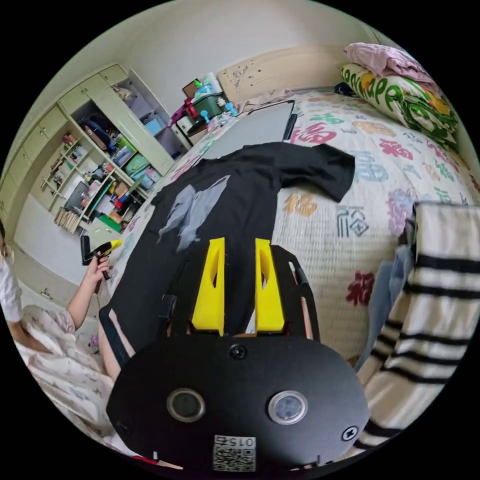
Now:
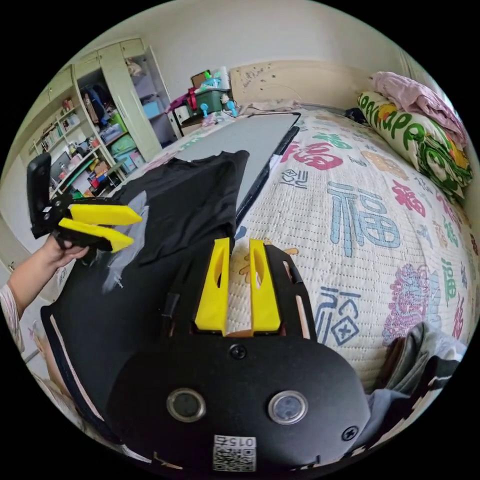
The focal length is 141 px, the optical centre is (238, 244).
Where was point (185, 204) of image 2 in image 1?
[231, 184]
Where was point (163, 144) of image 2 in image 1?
[173, 156]
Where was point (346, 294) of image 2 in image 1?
[353, 208]
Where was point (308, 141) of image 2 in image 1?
[307, 124]
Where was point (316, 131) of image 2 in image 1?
[311, 114]
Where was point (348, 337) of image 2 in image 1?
[363, 232]
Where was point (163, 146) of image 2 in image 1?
[174, 158]
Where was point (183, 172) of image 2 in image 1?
[217, 167]
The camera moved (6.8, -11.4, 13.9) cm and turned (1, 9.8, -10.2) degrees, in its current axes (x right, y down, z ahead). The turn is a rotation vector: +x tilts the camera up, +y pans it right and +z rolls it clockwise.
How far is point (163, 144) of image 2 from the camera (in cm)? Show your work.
In image 1: (173, 156)
Lens distortion: too large to triangulate
Depth ≈ 271.7 cm
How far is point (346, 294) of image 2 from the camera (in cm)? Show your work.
In image 1: (353, 208)
Lens distortion: too large to triangulate
Depth ≈ 17.7 cm
